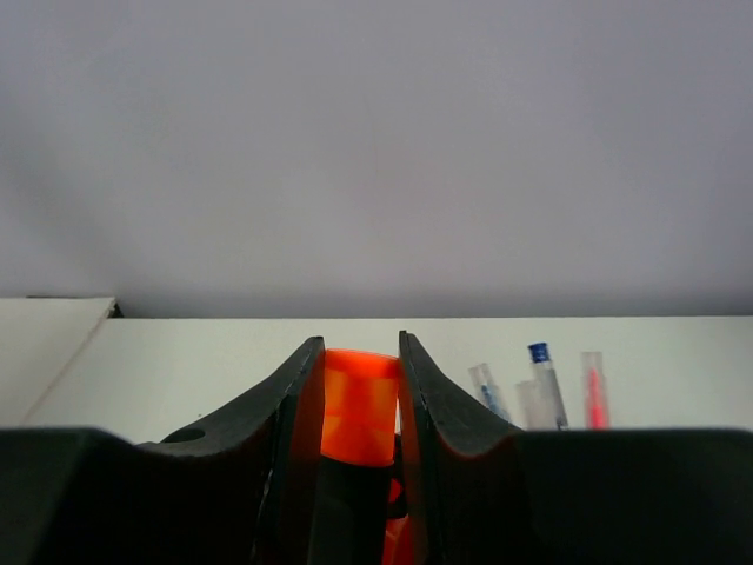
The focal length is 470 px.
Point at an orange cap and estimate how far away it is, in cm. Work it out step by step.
Position in the image: (359, 379)
Edges: (355, 464), (363, 352)
Apparent size = √((363 - 355)² + (464 - 352)²) = 112 px
True size ≈ 3.3 cm
Depth = focal length · true size / apparent size = 470 · 3.3 / 112 = 13.8 cm
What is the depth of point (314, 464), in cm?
11.5
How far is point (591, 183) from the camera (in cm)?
35.9
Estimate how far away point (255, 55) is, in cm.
31.4
